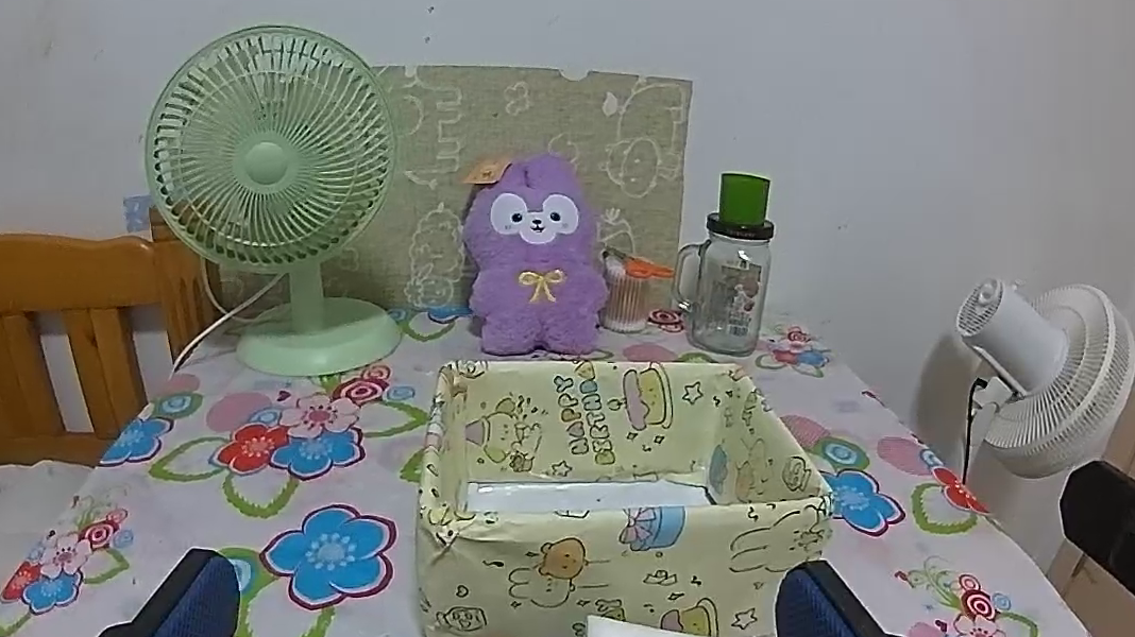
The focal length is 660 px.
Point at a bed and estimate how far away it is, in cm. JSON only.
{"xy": [11, 344], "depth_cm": 72.8}
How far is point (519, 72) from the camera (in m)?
0.674
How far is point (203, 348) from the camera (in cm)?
66.1
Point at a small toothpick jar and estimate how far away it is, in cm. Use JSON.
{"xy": [626, 295], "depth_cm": 70.3}
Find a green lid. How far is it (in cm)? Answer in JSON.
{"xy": [744, 200], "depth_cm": 61.2}
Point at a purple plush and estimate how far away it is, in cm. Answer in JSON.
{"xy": [535, 260], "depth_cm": 64.3}
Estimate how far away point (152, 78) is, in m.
0.634
